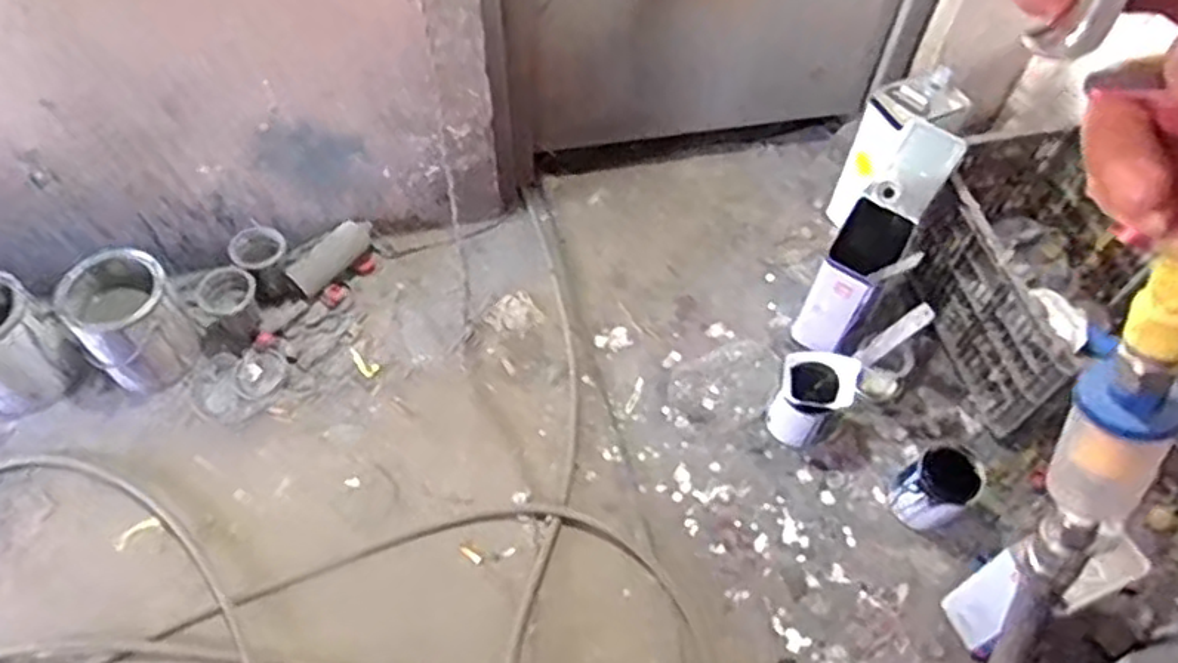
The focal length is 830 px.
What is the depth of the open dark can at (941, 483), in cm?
138.4
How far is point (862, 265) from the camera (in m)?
1.45
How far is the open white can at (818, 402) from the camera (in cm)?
145.6
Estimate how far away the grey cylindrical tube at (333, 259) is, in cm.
164.4
